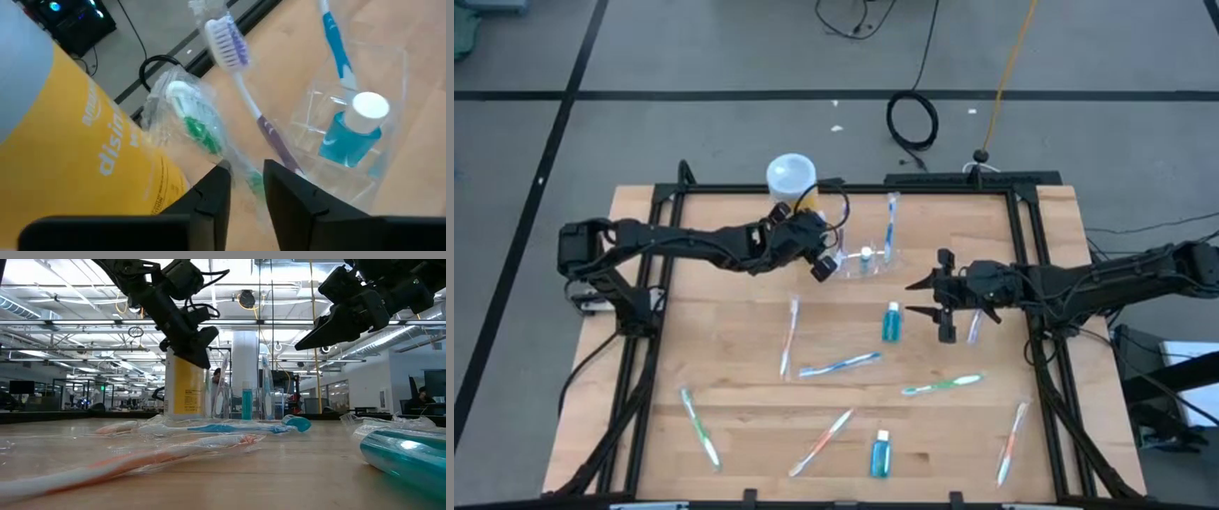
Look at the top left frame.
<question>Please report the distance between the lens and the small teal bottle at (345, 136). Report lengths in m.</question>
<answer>0.175 m.</answer>
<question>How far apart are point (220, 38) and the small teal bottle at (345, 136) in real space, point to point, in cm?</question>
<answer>12.4 cm.</answer>
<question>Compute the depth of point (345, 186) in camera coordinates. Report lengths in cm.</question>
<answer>21.4 cm.</answer>
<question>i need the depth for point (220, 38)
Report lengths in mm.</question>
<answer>117 mm.</answer>
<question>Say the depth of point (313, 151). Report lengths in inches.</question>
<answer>9.4 in.</answer>
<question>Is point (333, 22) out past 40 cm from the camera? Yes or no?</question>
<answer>No.</answer>
